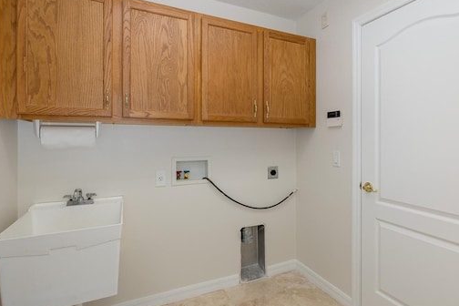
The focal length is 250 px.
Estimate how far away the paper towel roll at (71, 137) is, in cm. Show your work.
Edges: (39, 137), (96, 137)
True size ≈ 35.6 cm
Size in the image = 96 − 39 = 57 px
Depth = focal length × true size ÷ size in the image = 250 × 35.6 ÷ 57 = 156.1 cm
